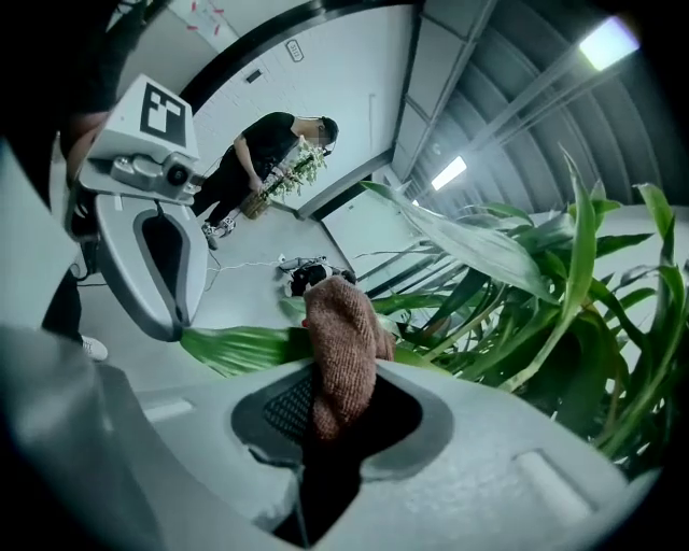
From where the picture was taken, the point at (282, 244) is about 2.856 m away.
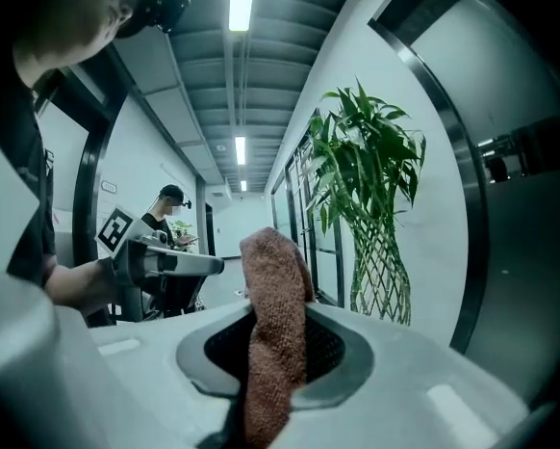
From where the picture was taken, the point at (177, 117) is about 1.640 m away.
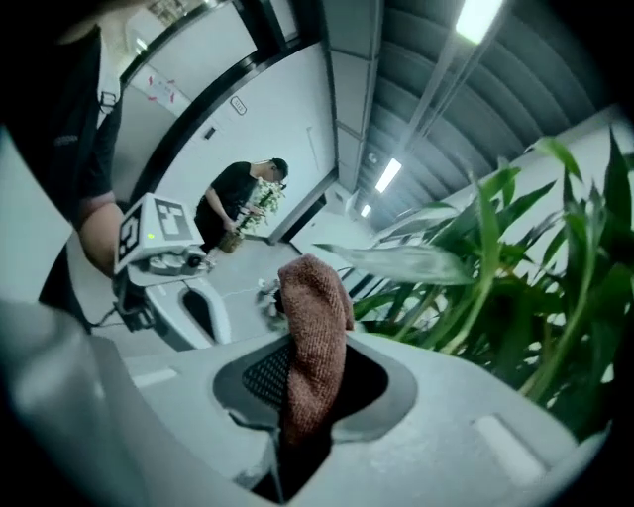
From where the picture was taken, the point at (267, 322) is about 2.017 m away.
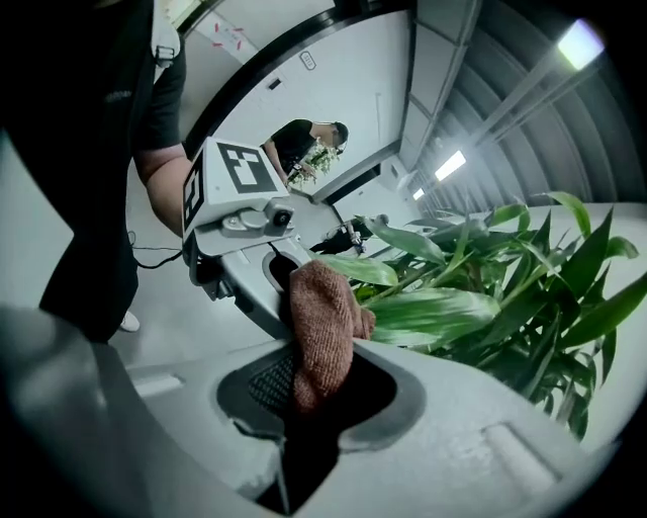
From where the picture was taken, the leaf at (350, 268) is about 0.253 m away.
